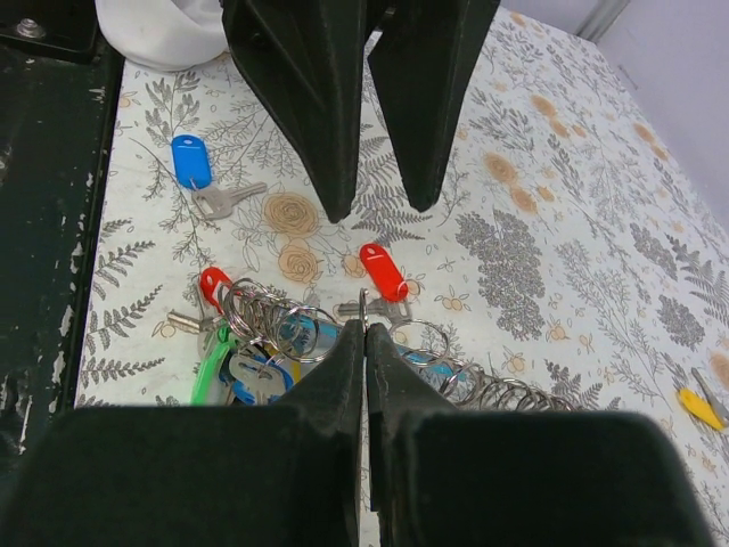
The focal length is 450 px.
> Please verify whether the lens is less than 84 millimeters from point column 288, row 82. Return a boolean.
false
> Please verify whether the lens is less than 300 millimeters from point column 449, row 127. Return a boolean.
true
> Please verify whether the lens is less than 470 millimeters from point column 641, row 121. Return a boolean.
false
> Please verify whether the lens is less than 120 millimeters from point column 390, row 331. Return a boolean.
false
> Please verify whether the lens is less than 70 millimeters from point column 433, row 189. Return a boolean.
false
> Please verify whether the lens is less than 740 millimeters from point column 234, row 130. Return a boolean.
true
